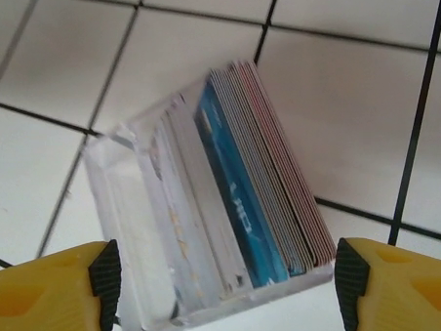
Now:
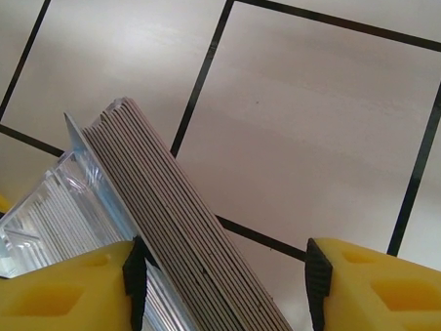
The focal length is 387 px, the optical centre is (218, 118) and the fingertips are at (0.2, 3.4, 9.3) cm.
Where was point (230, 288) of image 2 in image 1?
[289, 184]
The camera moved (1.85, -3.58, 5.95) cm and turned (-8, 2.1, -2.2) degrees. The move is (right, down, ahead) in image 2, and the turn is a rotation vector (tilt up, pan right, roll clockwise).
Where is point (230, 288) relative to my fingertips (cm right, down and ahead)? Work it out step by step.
Same point in image 1: (289, 184)
Lens distortion: small
With the camera's turn undone = (289, 184) rotated by (8, -2.1, 2.2) degrees = (272, 131)
Disparity in y = 131 − 288 = -157 px
Pixels from centre = 131 − 118 = 13 px
Depth = (focal length × move down − pixels from centre × move ahead) / disparity = (387 × (-3.58) − 13 × 5.95) / (-157) = (-1385.46 − 77.35) / (-157) = -1462.81 / (-157) = 9.3 cm
Right of the camera = (x − centre x) × depth / focal length = (230 − 218) × 9.3 / 387 = 0.3 cm
Down from the camera = (y − centre y) × depth / focal length = (288 − 118) × 9.3 / 387 = 4.1 cm
Offset = (right, down, depth) − fingertips = (0.3, 4.1, 9.3) − (0.2, 3.4, 9.3) = (0.1, 0.7, 0.0) cm
If I closed now, would that point be between the fingertips? yes
